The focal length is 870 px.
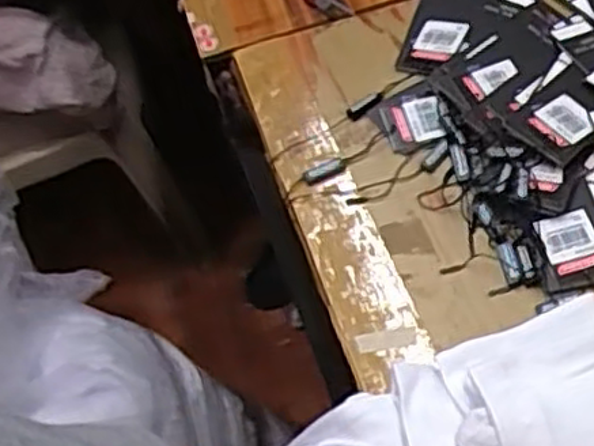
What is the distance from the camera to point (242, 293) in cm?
155.2

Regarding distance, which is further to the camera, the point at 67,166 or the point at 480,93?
the point at 67,166

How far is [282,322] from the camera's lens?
153.2 cm

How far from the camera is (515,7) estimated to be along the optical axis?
0.631 metres

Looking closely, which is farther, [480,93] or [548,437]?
[480,93]

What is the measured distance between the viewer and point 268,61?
0.642 metres

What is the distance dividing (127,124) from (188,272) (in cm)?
33.8

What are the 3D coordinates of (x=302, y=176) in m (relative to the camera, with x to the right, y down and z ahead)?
(0.005, -0.031, 0.580)

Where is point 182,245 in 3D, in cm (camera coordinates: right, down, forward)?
(-18.9, 3.7, 152.6)

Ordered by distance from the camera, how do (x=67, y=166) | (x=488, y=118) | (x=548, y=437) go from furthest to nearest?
1. (x=67, y=166)
2. (x=488, y=118)
3. (x=548, y=437)

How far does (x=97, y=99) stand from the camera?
3.974 ft

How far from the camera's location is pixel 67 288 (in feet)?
3.717

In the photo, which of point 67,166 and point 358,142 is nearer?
point 358,142

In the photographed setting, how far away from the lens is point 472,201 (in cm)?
54.3

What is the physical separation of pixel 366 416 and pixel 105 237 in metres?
1.106

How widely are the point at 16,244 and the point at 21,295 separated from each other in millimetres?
64

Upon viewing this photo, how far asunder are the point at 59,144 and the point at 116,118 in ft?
0.280

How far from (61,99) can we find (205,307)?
519 millimetres

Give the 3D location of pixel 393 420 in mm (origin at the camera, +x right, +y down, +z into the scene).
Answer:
(50, 101, 445)

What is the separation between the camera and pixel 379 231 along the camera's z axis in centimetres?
55.1

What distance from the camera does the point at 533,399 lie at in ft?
1.332

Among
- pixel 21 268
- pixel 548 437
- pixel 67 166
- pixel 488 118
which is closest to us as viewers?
pixel 548 437

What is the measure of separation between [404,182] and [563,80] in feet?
0.434
